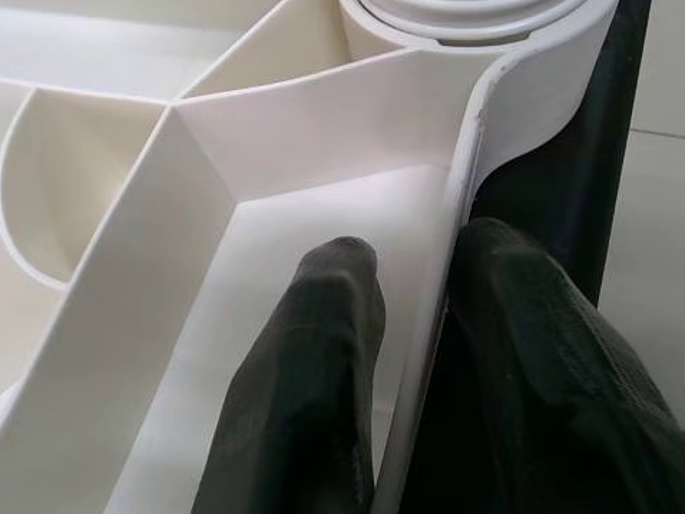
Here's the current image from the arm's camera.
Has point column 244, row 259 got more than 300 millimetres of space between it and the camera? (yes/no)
no

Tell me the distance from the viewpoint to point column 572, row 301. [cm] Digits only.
6.9

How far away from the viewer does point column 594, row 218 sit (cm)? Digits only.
13.2

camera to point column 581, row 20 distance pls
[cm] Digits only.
10.9

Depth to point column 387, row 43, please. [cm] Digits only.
12.1

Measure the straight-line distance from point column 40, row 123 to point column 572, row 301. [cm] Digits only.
13.2

